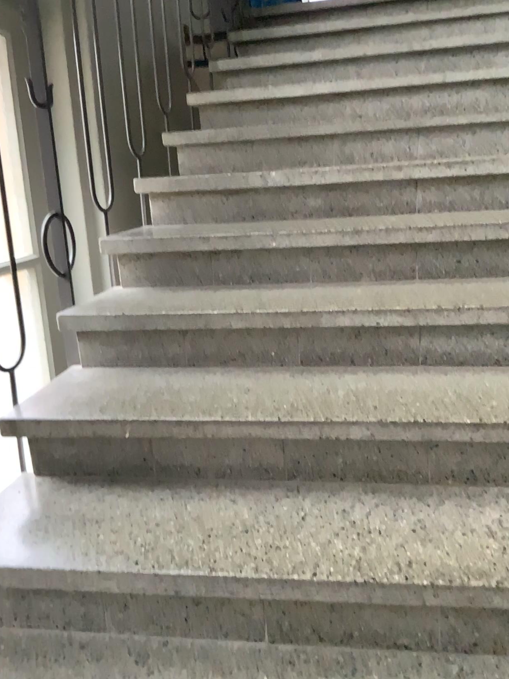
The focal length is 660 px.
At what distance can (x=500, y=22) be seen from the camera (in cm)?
286

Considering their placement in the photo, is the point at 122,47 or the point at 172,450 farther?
the point at 122,47

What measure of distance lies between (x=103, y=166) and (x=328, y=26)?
5.73ft

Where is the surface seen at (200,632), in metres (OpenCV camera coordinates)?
(-0.10, 0.54, 1.24)

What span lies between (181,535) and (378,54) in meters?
2.31

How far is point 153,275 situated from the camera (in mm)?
2081

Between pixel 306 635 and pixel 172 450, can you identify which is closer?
pixel 306 635

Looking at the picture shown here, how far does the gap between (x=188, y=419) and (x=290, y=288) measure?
52cm

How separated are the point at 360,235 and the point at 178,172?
2.93 feet

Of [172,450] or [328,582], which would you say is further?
[172,450]

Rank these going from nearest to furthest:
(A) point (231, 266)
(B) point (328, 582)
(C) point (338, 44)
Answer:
(B) point (328, 582) → (A) point (231, 266) → (C) point (338, 44)

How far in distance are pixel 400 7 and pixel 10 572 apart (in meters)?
3.20

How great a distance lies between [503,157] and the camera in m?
2.13

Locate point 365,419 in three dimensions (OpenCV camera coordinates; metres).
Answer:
(0.24, 0.17, 1.40)

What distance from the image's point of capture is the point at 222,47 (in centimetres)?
335

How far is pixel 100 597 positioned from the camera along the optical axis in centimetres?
127

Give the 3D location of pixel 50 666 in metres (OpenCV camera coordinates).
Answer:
(-0.36, 0.58, 1.21)

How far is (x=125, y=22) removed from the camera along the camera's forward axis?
10.2 ft

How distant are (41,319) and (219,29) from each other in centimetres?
194

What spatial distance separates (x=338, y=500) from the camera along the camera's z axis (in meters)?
1.40

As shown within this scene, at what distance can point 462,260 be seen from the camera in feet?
6.09

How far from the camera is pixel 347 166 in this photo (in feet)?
7.32

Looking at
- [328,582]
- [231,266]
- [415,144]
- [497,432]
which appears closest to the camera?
[328,582]
